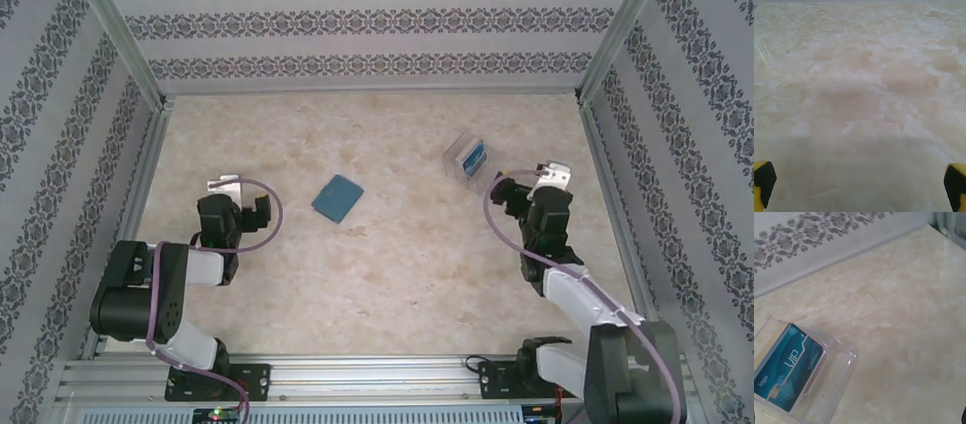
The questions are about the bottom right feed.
How much left-right adjustment before the fingers are lined up with the stand at pixel (828, 389)?
About 35 millimeters left.
How far does the hand have to reach forward to get level with the stand at pixel (828, 389)?
Approximately 147 millimeters.
